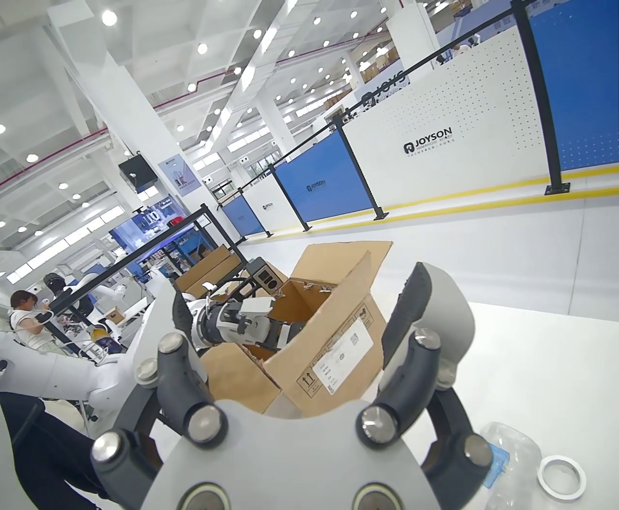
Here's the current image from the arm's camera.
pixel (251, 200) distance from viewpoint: 157 inches
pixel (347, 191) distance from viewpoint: 108 inches
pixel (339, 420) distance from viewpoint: 2 inches
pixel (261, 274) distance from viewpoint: 16 inches
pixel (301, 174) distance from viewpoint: 118 inches
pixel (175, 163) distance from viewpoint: 159 inches
